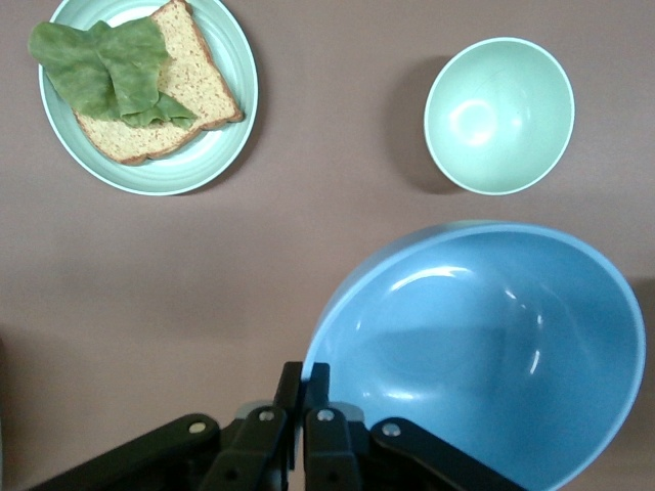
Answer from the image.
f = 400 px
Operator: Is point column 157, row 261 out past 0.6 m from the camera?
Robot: no
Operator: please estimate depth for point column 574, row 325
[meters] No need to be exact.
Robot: 0.16 m
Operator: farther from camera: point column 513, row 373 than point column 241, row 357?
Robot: no
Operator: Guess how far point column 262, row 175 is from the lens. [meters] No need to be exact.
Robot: 0.41 m
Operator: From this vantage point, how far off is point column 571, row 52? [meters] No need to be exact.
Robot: 0.39 m
